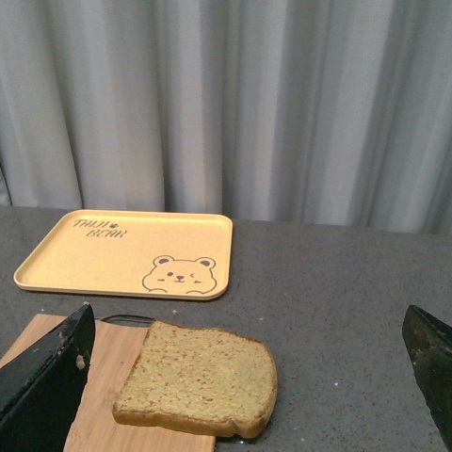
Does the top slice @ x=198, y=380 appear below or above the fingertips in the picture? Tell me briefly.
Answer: In the picture, the top slice @ x=198, y=380 is below the fingertips.
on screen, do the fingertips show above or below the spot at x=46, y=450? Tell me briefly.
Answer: In the shot, the fingertips are above the spot at x=46, y=450.
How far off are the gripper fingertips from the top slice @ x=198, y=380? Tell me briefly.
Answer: My estimate: 11.6 in.
